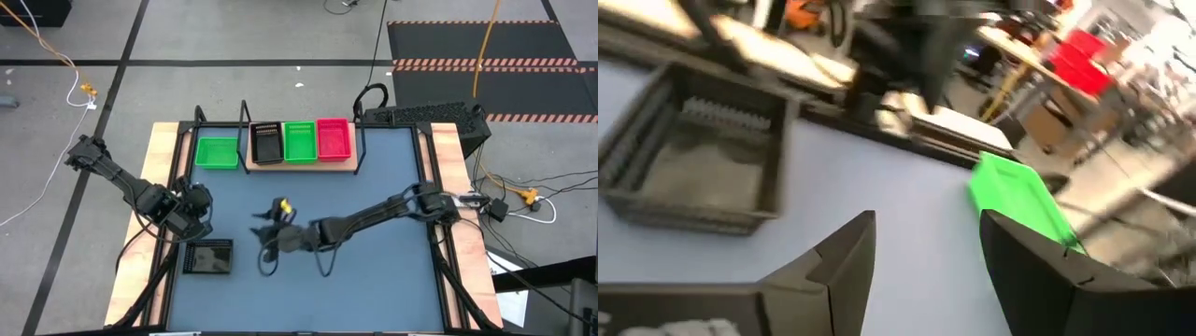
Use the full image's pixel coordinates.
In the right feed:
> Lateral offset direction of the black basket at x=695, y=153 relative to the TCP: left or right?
left
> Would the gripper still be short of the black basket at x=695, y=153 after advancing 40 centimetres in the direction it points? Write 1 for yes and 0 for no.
0
